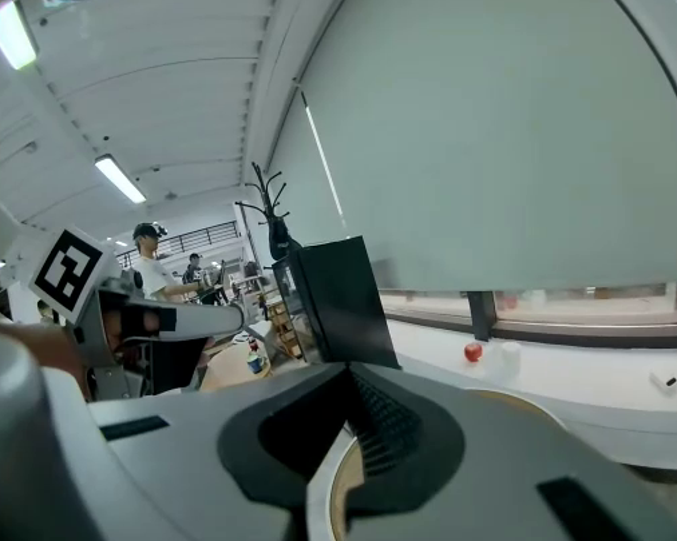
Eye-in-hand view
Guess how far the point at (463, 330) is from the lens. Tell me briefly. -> 95.6 centimetres, roughly.
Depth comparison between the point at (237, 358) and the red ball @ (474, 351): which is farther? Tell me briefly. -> That's the point at (237, 358).
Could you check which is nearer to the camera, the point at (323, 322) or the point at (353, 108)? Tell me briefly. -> The point at (323, 322) is the nearer one.
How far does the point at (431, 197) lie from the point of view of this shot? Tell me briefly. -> Somewhere near 81.0 centimetres.
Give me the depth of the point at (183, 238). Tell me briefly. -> 579.0 centimetres, roughly.
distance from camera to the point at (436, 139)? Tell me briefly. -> Around 68.9 centimetres.
